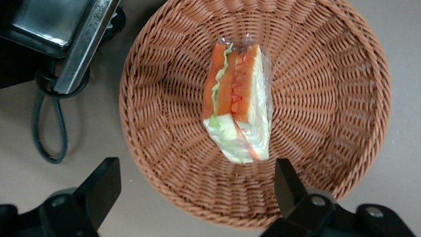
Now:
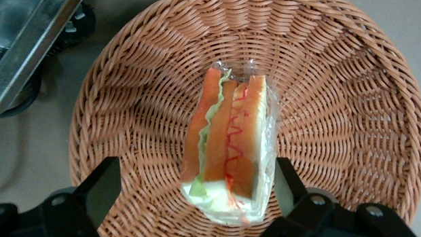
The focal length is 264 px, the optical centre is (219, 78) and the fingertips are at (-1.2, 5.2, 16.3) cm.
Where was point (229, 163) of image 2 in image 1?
[233, 104]
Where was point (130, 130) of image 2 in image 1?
[160, 99]
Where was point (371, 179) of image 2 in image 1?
[352, 118]
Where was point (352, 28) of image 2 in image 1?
[322, 1]
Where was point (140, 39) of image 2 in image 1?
[161, 28]
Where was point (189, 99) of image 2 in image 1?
[203, 70]
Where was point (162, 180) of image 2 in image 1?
[189, 134]
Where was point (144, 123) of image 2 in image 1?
[171, 92]
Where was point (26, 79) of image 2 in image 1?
[86, 66]
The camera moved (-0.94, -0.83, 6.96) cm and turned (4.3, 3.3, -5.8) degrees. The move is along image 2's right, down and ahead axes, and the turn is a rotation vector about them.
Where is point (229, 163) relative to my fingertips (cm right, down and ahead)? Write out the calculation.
In image 1: (233, 104)
Lens distortion: small
Without the rotation = (233, 104) rotated by (-4.3, -3.3, 5.8) degrees = (214, 125)
Disparity in y = 125 - 163 = -38 px
Pixels from centre = 125 - 78 = 47 px
Depth = (focal length * move down - pixels from centre * move ahead) / disparity = (264 * (-0.83) - 47 * 6.96) / (-38) = (-219.12 - 327.12) / (-38) = -546.24 / (-38) = 14.4 cm
Right of the camera = (x - centre x) * depth / focal length = (229 - 219) * 14.4 / 264 = 0.5 cm
Down from the camera = (y - centre y) * depth / focal length = (163 - 78) * 14.4 / 264 = 4.6 cm
Offset = (right, down, depth) - fingertips = (0.5, 4.6, 14.4) - (-1.2, 5.2, 16.3) = (1.7, -0.6, -1.9) cm
Between the fingers? yes
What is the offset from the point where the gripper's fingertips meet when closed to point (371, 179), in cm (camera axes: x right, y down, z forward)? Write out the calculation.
In image 1: (352, 118)
Lens distortion: small
Without the rotation = (352, 118) rotated by (-4.3, -3.3, 5.8) degrees = (330, 150)
Disparity in x = 330 - 371 = -41 px
Pixels from centre = 330 - 219 = 111 px
Depth = (focal length * move right - pixels from centre * move ahead) / disparity = (264 * (-0.94) - 111 * 6.96) / (-41) = (-248.16 - 772.56) / (-41) = -1020.72 / (-41) = 24.9 cm
Right of the camera ~ 14.5 cm
Down from the camera ~ 9.6 cm
Offset = (right, down, depth) - fingertips = (14.5, 9.6, 24.9) - (-1.2, 5.2, 16.3) = (15.7, 4.4, 8.6) cm
Between the fingers? no
